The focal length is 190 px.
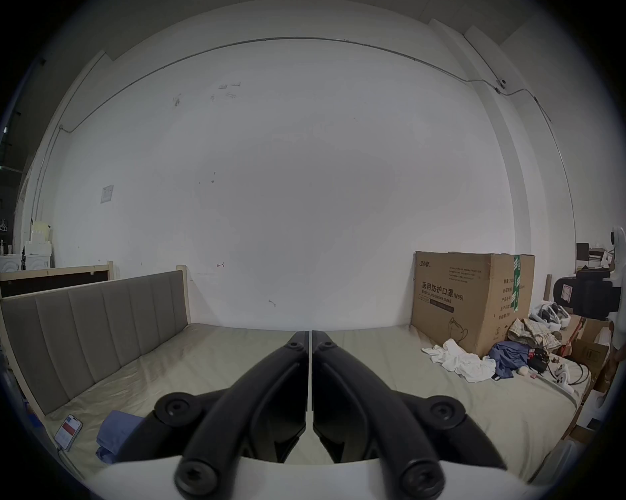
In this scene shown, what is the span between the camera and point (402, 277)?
45.18 inches

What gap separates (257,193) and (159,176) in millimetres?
837

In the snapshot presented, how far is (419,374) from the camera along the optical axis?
571 millimetres

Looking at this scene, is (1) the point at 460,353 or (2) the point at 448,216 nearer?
(1) the point at 460,353

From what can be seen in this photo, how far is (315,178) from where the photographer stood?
1120mm

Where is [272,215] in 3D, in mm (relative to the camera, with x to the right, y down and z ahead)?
(-245, -206, 1109)

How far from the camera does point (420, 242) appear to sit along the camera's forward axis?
1.153 meters

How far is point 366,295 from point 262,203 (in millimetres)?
859

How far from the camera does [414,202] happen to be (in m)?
1.148

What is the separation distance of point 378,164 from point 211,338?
58.24 inches

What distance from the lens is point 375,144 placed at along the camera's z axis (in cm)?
113.6

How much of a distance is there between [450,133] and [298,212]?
4.936ft

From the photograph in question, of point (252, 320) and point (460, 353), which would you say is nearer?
point (460, 353)

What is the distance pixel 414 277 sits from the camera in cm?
115.1

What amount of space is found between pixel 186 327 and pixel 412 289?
1496 mm

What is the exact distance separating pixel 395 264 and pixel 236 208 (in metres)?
1.070

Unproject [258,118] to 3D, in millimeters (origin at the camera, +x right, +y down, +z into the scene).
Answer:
(-385, -936, 1103)

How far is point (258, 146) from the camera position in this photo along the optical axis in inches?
43.44

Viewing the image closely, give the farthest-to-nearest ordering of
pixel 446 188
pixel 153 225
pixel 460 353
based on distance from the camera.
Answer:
pixel 446 188 → pixel 153 225 → pixel 460 353

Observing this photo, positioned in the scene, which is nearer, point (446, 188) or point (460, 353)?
point (460, 353)

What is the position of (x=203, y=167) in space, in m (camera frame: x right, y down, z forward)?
(-0.748, -0.568, 1.081)

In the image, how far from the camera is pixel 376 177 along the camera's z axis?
1.136m

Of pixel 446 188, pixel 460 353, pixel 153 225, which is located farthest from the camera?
pixel 446 188
